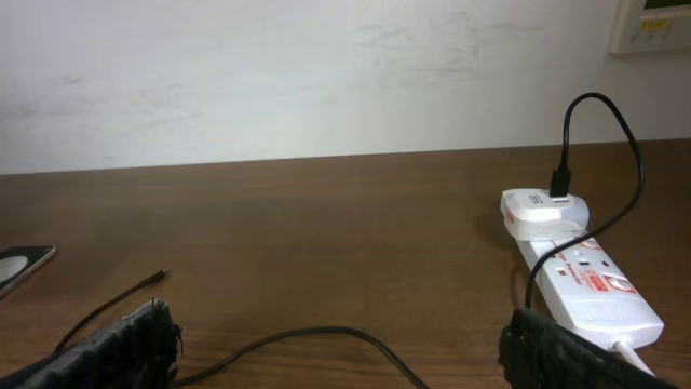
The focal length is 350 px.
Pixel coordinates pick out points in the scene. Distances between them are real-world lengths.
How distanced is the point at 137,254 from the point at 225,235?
0.106 m

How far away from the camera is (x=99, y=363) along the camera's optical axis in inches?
2.66

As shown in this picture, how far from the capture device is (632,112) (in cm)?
55.8

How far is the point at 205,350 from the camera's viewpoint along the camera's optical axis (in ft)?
0.968

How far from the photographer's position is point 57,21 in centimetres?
56.6

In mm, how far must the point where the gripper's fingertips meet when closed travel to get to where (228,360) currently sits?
235

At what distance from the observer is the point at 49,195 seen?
2.013 ft

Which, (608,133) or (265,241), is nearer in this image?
(265,241)

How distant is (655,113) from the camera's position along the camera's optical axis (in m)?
0.556

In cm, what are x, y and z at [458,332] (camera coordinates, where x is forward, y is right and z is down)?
(28.7, 9.5, 11.4)

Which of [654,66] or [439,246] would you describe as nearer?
[439,246]

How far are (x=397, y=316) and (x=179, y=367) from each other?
0.610ft

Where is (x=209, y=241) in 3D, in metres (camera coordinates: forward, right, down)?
(0.439, -0.166, 0.060)

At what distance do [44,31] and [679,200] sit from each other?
37.57 inches

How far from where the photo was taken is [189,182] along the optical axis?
0.601 metres

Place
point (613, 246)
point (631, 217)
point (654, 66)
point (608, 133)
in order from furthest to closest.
point (608, 133), point (654, 66), point (631, 217), point (613, 246)

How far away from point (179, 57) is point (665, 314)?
689 mm

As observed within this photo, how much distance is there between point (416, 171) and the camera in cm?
55.4

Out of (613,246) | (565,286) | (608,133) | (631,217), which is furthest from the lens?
(608,133)

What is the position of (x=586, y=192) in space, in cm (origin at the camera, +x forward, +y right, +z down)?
(45.2, 31.8, -0.1)

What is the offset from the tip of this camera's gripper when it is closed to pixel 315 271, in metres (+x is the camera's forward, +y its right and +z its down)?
(0.275, -0.028, 0.048)

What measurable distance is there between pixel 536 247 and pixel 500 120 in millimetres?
317

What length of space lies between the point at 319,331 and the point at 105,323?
21.1cm

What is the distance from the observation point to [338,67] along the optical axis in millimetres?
564

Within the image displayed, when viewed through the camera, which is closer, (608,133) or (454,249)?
(454,249)

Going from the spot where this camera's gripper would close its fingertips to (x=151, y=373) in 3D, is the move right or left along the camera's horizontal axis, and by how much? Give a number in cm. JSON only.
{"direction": "left", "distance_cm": 4.6}

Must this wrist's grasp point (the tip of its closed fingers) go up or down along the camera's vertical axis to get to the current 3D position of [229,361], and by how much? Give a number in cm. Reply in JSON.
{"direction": "down", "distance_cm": 10.2}
